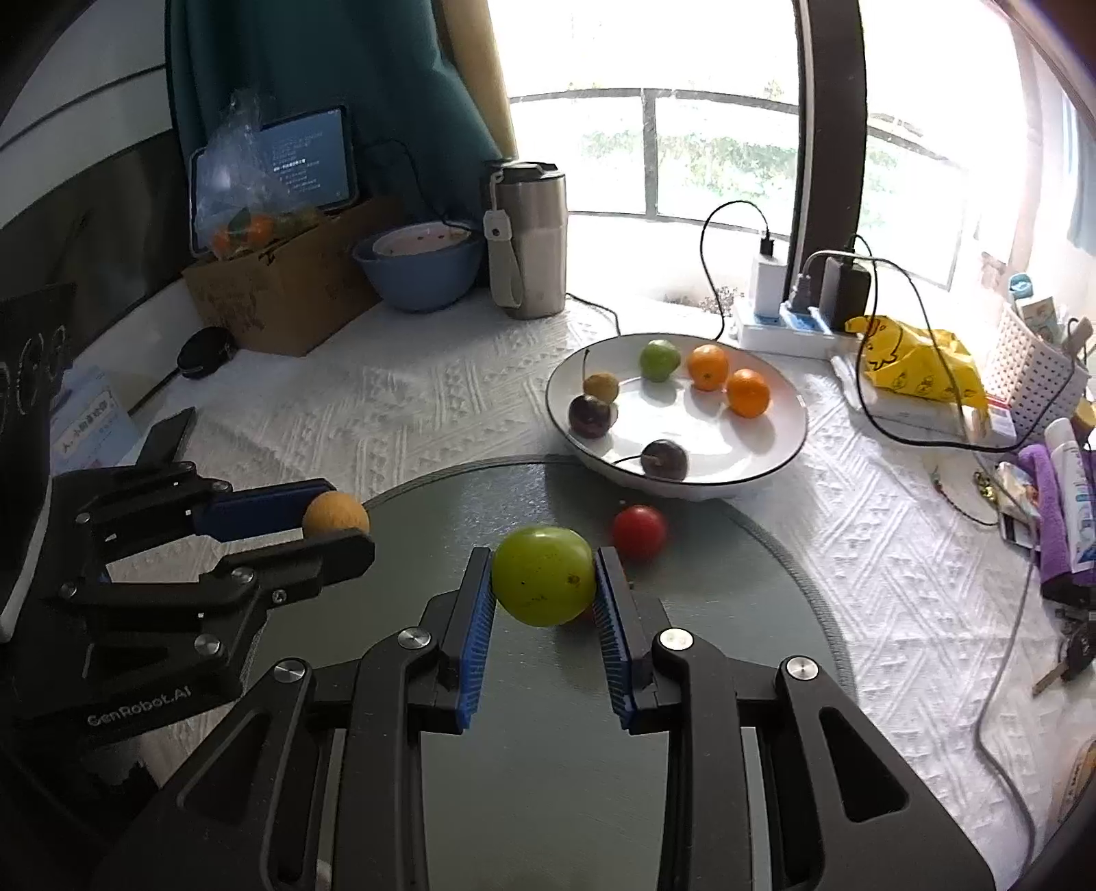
the red tomato breadth: 2.8 centimetres
3D dist the small yellow fruit seen at 333,512 to the white plate seen at 732,449: 23.3 centimetres
which nearer the small yellow fruit seen at 333,512 or the white plate seen at 732,449: The small yellow fruit
